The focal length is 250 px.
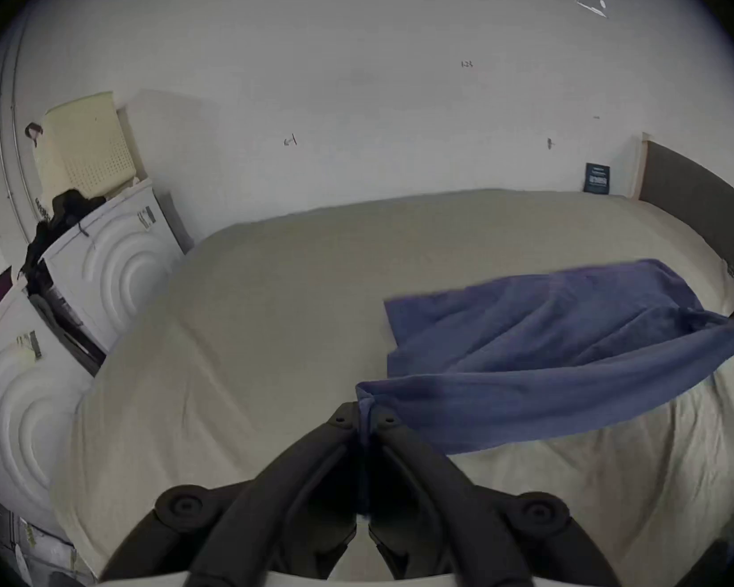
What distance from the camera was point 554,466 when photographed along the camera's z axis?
0.563 ft

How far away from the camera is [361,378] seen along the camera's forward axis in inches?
11.97

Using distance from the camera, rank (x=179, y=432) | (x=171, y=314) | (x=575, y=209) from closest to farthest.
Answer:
(x=179, y=432) → (x=171, y=314) → (x=575, y=209)

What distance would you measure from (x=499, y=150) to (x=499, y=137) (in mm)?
52

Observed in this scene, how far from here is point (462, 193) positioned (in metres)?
0.797

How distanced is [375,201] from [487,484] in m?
0.845

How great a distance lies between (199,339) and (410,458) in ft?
1.570

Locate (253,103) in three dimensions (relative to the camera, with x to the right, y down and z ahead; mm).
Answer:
(-396, -677, 666)

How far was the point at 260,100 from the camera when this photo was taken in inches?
26.11

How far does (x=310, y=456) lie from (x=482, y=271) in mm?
439

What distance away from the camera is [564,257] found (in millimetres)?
427

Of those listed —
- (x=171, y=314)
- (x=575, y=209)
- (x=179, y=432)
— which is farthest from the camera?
(x=575, y=209)

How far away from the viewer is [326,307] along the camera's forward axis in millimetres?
424

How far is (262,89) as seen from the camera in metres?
0.636

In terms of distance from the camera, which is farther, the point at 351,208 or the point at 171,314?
the point at 351,208

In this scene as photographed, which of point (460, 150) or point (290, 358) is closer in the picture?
point (290, 358)

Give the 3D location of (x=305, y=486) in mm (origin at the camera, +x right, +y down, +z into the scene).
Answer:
(-17, 53, 55)

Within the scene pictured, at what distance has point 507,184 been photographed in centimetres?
83.1

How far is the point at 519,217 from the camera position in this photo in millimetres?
598

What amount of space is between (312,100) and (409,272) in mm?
700

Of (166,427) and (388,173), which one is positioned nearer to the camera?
(166,427)

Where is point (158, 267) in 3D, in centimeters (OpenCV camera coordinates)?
(-80.8, -10.7, 75.6)

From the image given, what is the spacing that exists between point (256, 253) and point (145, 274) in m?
0.504
